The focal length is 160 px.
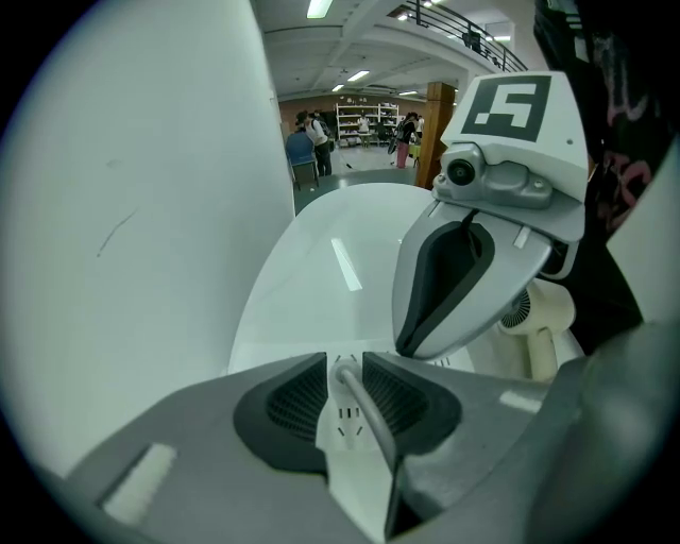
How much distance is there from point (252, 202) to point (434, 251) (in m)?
0.479

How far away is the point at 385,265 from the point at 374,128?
5.106 m

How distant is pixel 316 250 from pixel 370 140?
5043mm

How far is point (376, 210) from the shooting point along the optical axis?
32.5 cm

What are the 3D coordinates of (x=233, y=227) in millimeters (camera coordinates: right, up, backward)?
(-210, 85, -270)

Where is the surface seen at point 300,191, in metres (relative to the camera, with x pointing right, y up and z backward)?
(-0.623, 1.196, -2.202)

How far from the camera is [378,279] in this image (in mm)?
206

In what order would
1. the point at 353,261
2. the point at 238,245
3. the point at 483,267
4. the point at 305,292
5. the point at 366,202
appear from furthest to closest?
the point at 366,202 → the point at 238,245 → the point at 353,261 → the point at 305,292 → the point at 483,267

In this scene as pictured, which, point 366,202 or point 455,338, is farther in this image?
point 366,202

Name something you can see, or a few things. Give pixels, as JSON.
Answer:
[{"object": "cream hair dryer", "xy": [538, 319]}, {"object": "grey cord", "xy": [371, 419]}]

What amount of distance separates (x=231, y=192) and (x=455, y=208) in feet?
1.256

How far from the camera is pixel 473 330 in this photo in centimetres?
7.9

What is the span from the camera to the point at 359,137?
3681 millimetres

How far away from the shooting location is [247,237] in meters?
0.333

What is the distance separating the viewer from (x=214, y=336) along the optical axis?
0.153 m

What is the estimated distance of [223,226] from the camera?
0.235m

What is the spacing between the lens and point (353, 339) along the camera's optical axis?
0.157m

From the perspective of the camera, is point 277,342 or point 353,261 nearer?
point 277,342
